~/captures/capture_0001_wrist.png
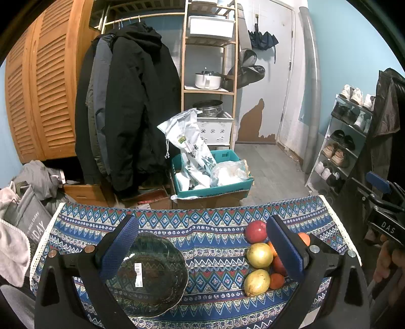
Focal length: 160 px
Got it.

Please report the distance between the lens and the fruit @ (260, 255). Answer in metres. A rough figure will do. Along the camera's viewing axis, the fruit @ (260, 255) is 0.33 m out.
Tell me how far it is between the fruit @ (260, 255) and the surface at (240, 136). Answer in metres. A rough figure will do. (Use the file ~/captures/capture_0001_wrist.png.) Between the fruit @ (260, 255) and the surface at (240, 136), the distance is 1.64 m.
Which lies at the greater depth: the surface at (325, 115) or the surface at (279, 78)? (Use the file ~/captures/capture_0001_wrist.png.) Comparing the surface at (279, 78) and the surface at (325, 115), the more distant object is the surface at (279, 78).
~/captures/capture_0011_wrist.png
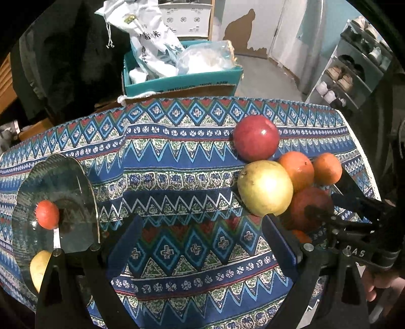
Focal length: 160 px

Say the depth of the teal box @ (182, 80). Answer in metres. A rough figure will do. Measured from the camera, the teal box @ (182, 80) is 0.36 m away.
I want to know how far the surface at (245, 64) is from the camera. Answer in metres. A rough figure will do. The picture puts the surface at (245, 64) at a depth of 1.16 m.
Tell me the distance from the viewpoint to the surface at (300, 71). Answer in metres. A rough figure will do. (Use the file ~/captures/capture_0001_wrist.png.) Looking through the camera, the surface at (300, 71) is about 1.24 m away.
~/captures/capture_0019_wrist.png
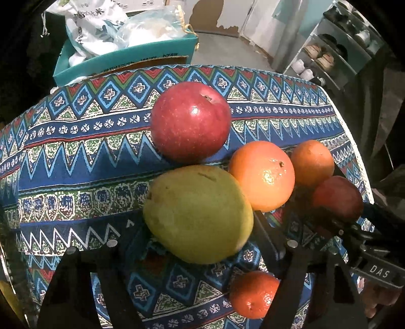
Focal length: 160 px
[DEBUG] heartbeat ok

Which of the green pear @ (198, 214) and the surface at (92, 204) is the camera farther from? Between the surface at (92, 204) and the green pear @ (198, 214), the one that lies farther from the camera is the surface at (92, 204).
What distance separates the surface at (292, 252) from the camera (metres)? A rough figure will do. The surface at (292, 252) appears at a camera distance of 0.06 m.
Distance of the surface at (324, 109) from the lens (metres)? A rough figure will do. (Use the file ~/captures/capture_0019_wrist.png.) The picture puts the surface at (324, 109) at a depth of 0.26 m.
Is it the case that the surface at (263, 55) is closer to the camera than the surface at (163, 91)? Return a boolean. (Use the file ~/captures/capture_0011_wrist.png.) false
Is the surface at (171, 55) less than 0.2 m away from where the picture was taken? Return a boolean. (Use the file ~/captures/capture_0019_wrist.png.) false
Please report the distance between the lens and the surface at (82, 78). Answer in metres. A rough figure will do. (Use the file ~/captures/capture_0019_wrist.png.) From where the picture was taken, the surface at (82, 78) is about 0.21 m away.
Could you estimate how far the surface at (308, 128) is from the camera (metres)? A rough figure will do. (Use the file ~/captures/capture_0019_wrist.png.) Relative to the camera, the surface at (308, 128) sits at a depth of 0.23 m.
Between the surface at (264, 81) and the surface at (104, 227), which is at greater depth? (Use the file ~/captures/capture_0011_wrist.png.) Between the surface at (264, 81) and the surface at (104, 227), the greater distance from the camera belongs to the surface at (264, 81).
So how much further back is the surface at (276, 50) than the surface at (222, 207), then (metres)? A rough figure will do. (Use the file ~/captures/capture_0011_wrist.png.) The depth of the surface at (276, 50) exceeds that of the surface at (222, 207) by 0.98 m.
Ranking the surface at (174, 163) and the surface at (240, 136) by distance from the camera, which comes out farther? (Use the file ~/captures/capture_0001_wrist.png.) Ranking the surface at (174, 163) and the surface at (240, 136) by depth, the farther comes out as the surface at (240, 136).
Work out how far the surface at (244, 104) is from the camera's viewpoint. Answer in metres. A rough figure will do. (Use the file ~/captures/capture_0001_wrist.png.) The distance between the lens and the surface at (244, 104) is 1.58 m.
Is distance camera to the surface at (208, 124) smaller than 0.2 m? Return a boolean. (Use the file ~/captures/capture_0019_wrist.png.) true
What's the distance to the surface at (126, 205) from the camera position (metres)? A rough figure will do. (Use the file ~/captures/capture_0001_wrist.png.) Seen from the camera, the surface at (126, 205) lies at a depth of 0.85 m.
